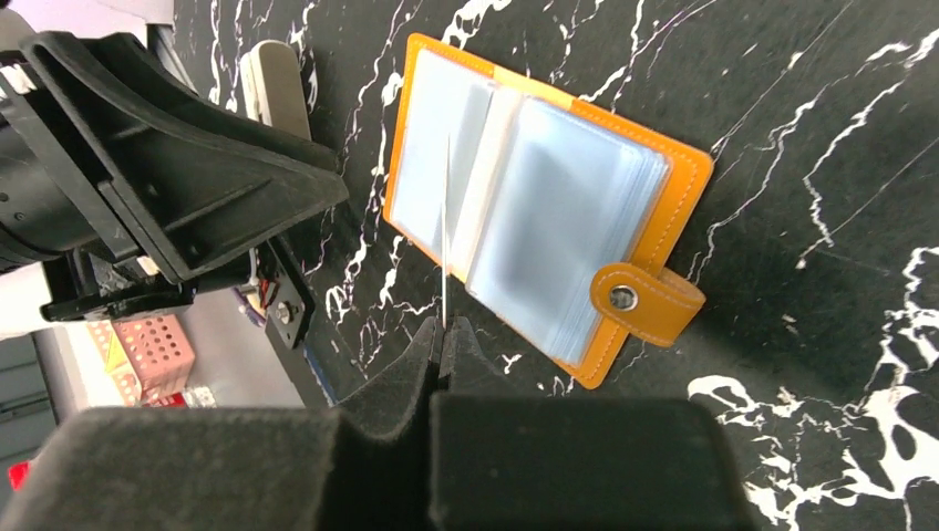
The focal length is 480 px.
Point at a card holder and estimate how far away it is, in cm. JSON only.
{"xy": [575, 187], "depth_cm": 18.0}
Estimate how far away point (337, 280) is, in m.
0.351
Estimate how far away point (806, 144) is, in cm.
13.6
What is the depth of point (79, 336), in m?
2.110
